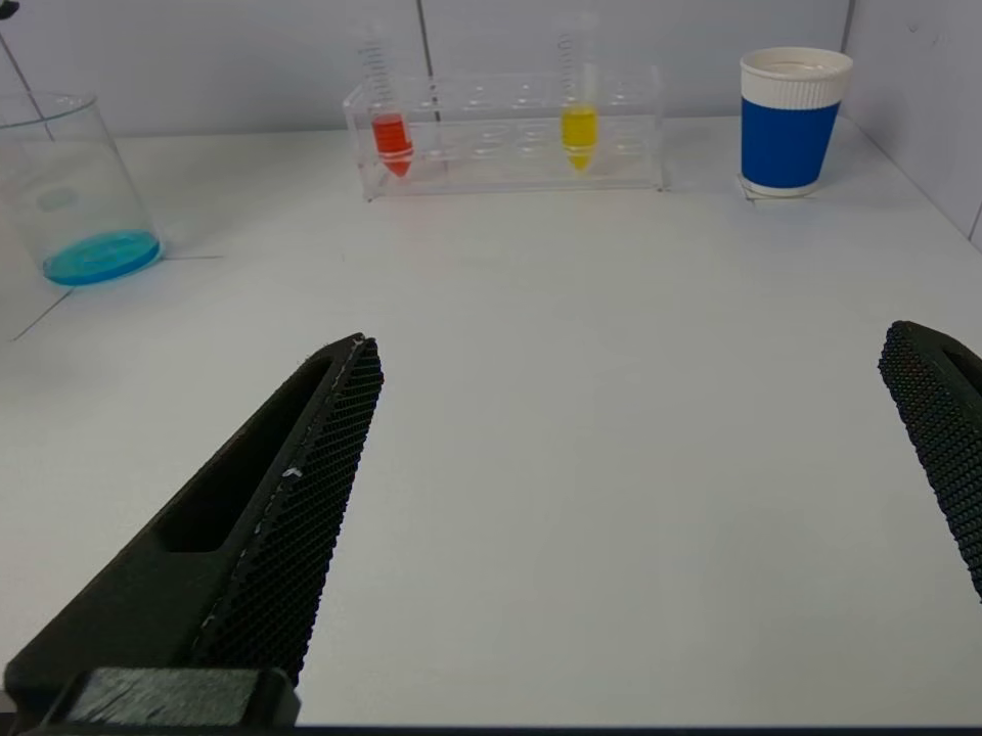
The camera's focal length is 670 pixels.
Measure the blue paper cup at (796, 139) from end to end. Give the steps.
Physical span ≈ 10.7 cm
Edge pixels: (796, 47), (796, 195)
Span in pixels = 195 − 47 = 148 px
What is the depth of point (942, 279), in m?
0.40
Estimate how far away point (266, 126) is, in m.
0.67
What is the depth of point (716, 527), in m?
0.26
